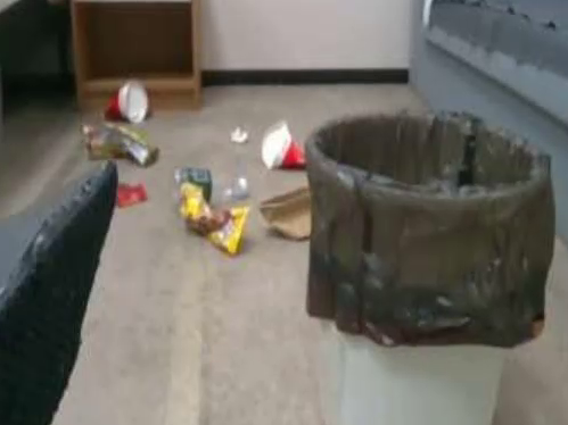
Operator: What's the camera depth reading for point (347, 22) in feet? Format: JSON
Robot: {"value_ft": 6.7}
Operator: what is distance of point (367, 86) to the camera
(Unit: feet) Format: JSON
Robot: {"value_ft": 6.9}
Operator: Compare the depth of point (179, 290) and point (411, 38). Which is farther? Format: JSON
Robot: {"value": "point (411, 38)"}
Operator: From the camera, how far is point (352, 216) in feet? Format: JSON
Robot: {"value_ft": 1.7}
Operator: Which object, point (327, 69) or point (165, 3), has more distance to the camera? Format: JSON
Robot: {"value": "point (327, 69)"}
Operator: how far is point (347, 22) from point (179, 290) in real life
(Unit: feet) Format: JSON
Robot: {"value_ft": 4.5}
